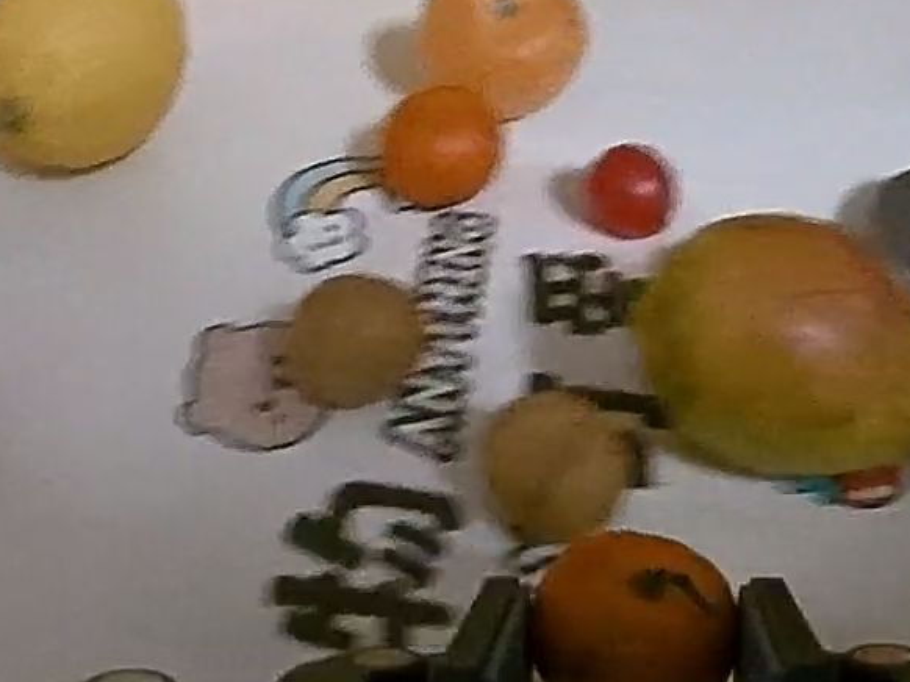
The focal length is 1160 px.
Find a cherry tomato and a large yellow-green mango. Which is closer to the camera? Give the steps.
Cherry tomato: pixel (629, 190), depth ≈ 29.4 cm
Large yellow-green mango: pixel (790, 368), depth ≈ 21.6 cm
Depths: 21.6 < 29.4
Answer: large yellow-green mango
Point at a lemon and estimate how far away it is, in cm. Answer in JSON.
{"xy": [78, 58], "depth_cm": 24.9}
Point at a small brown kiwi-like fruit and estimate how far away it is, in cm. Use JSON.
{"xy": [557, 465], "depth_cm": 20.9}
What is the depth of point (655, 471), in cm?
24.0
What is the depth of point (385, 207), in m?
0.29
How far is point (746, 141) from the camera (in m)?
0.36
